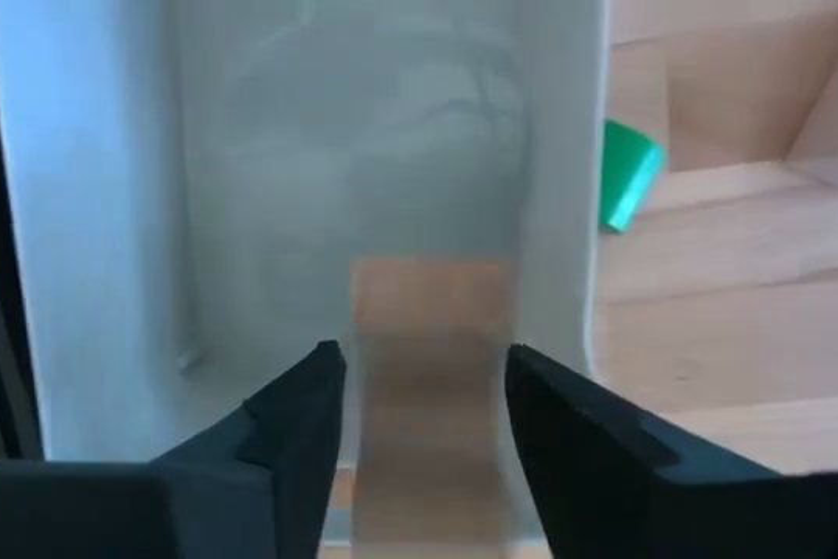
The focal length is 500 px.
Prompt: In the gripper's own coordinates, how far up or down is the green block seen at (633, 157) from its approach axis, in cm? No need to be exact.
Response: 4 cm up.

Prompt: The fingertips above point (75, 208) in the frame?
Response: No.

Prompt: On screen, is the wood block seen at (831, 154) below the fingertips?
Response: No.

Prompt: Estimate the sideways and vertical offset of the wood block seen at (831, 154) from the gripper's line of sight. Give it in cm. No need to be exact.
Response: 14 cm to the right, then 4 cm up.

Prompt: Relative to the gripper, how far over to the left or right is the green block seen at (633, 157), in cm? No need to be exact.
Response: 8 cm to the right.

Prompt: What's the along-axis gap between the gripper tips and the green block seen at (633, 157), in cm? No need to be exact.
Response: About 8 cm.

